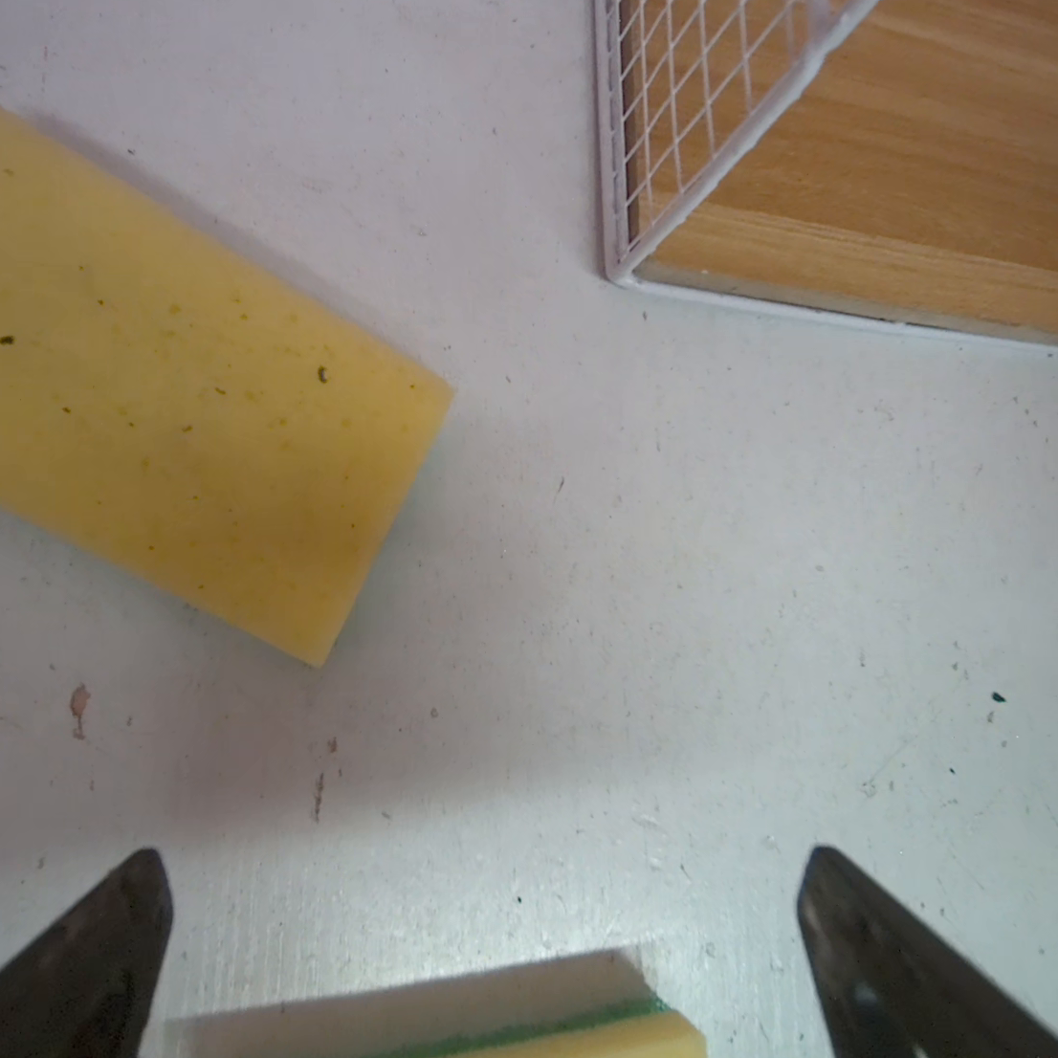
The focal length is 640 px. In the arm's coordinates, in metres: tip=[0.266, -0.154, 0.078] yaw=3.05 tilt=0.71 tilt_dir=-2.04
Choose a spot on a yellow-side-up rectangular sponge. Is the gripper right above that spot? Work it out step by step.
Yellow-side-up rectangular sponge: at (39, 337)
Going straight down, the gripper lands at: (399, 796)
Gap right in the picture ≈ -0.080 m
Gap up in the picture ≈ 0.092 m
Picture right, in the arm's axes = (cos(yaw), sin(yaw)) = (cos(3.05), sin(3.05)) = (-0.996, 0.091)
Picture up, in the arm's axes = (-sin(yaw), cos(yaw)) = (-0.091, -0.996)
Move = gap right · picture right + gap up · picture up = -0.080 · (-0.996, 0.091) + 0.092 · (-0.091, -0.996) = (0.071, -0.099) m
New position = tip + move = (0.266, -0.154) + (0.071, -0.099) = (0.337, -0.253) m
Length of the move = √(0.071² + (-0.099)²) = 0.122 m
Lined up (within 0.02 m)? 0.122 ≥ 0.02, so no
